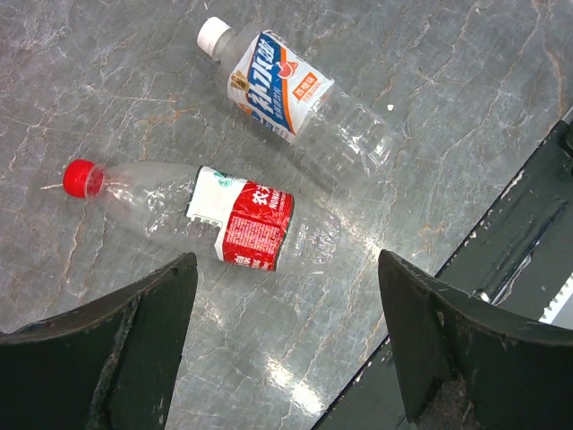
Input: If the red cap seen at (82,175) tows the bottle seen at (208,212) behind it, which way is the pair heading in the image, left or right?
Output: left
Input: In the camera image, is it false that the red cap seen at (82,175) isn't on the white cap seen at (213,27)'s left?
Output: yes
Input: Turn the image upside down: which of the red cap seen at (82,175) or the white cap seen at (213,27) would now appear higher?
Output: the red cap
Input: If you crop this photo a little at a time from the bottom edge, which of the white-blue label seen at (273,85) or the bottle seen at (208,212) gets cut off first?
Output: the bottle
